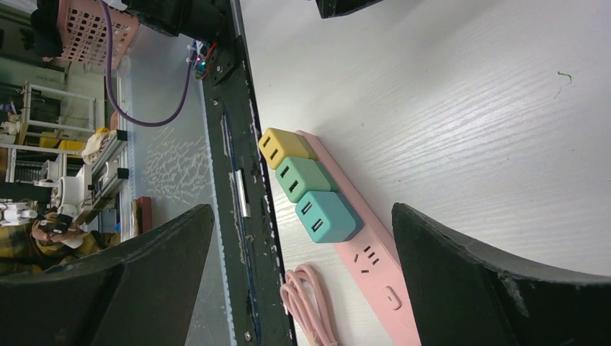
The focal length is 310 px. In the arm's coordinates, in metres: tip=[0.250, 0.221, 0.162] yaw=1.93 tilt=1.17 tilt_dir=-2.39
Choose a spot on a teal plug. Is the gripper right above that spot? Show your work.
Teal plug: at (331, 221)
Going straight down, the gripper lands at: (424, 211)
Error right in the image ≈ -0.047 m
Error up in the image ≈ -0.008 m
Image right, in the arm's axes = (cos(yaw), sin(yaw)) = (cos(1.93), sin(1.93)) = (-0.352, 0.936)
Image up, in the arm's axes = (-sin(yaw), cos(yaw)) = (-0.936, -0.352)
Move = error right × image right + error up × image up = -0.047 × (-0.352, 0.936) + (-0.008) × (-0.936, -0.352) = (0.024, -0.041) m
New position = tip + move = (0.250, 0.221) + (0.024, -0.041) = (0.274, 0.180) m
Distance to move = √(0.024² + (-0.041)²) = 0.048 m
Lined up (within 0.02 m)? 0.048 ≥ 0.02, so no
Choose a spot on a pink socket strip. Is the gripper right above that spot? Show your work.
Pink socket strip: at (367, 254)
Going straight down, the gripper lands at: (424, 211)
Error right in the image ≈ -0.041 m
Error up in the image ≈ -0.037 m
Image right, in the arm's axes = (cos(yaw), sin(yaw)) = (cos(1.93), sin(1.93)) = (-0.352, 0.936)
Image up, in the arm's axes = (-sin(yaw), cos(yaw)) = (-0.936, -0.352)
Move = error right × image right + error up × image up = -0.041 × (-0.352, 0.936) + (-0.037) × (-0.936, -0.352) = (0.049, -0.025) m
New position = tip + move = (0.250, 0.221) + (0.049, -0.025) = (0.299, 0.196) m
Distance to move = √(0.049² + (-0.025)²) = 0.055 m
Lined up (within 0.02 m)? 0.055 ≥ 0.02, so no
